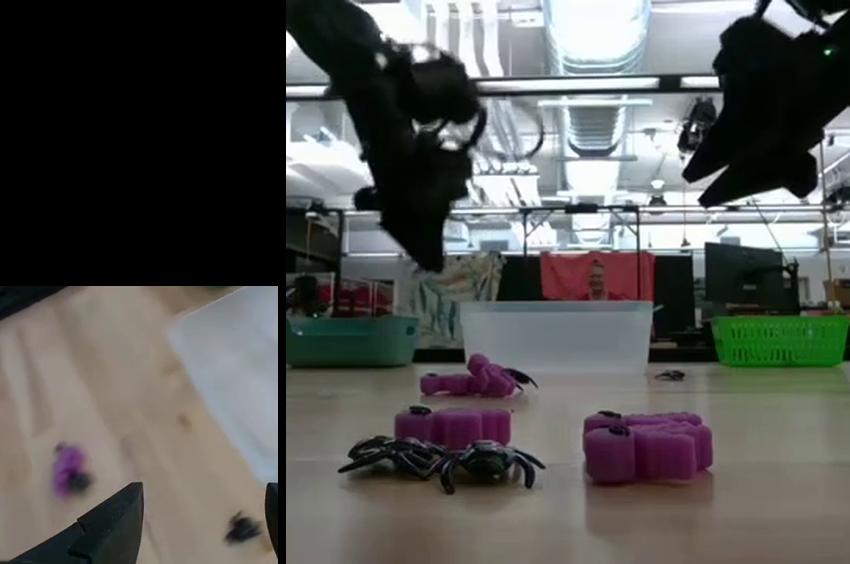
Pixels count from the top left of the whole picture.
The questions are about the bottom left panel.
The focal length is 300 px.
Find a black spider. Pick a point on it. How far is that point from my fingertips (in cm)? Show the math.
Where the fingertips would meet: pixel (210, 500), depth ≈ 10.9 cm
Black spider: pixel (241, 526), depth ≈ 25.1 cm
Forward = object depth - fingertip depth = 25.1 - 10.9 = 14.2 cm
Right of the fingertips ≈ 4.1 cm
Down from the fingertips ≈ 4.6 cm
Straight-line distance = √(forward² + right² + down²) = √(14.2² + 4.1² + 4.6²) = 15.5 cm
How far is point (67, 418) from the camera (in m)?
0.354
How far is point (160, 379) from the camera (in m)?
0.354
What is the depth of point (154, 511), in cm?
27.5
